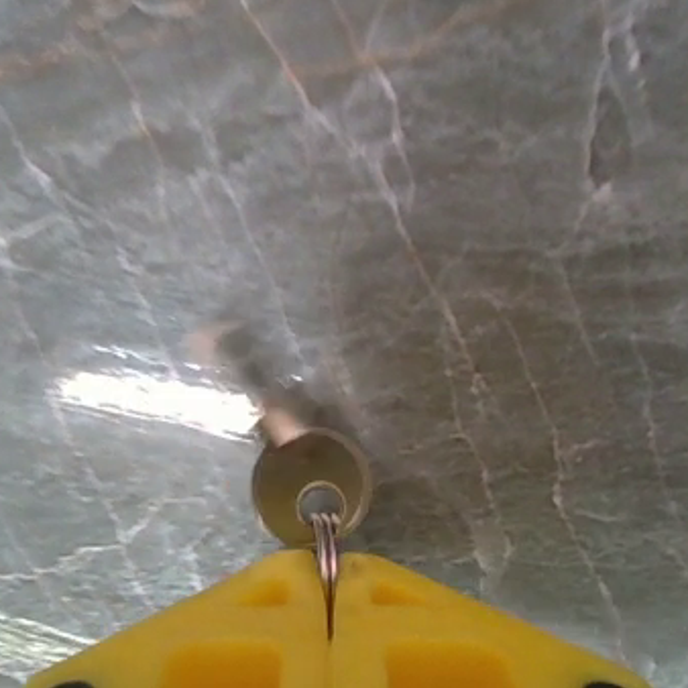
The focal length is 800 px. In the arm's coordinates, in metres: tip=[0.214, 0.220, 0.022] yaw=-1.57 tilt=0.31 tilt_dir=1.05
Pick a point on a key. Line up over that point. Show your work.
Key: at (310, 483)
Where the gripper would land: (354, 557)
Error right in the image ≈ -0.006 m
Error up in the image ≈ 0.010 m
Image right, in the arm's axes = (cos(yaw), sin(yaw)) = (cos(-1.57), sin(-1.57)) = (0.001, -1.000)
Image up, in the arm's axes = (-sin(yaw), cos(yaw)) = (1.000, 0.001)
Move = error right · image right + error up · image up = -0.006 · (0.001, -1.000) + 0.010 · (1.000, 0.001) = (0.010, 0.006) m
Goal = tip + move = (0.214, 0.220) + (0.010, 0.006) = (0.224, 0.226) m
Distance to move = √(0.010² + 0.006²) = 0.012 m
Lined up before moving (within 0.02 m)? 0.012 < 0.02, so yes
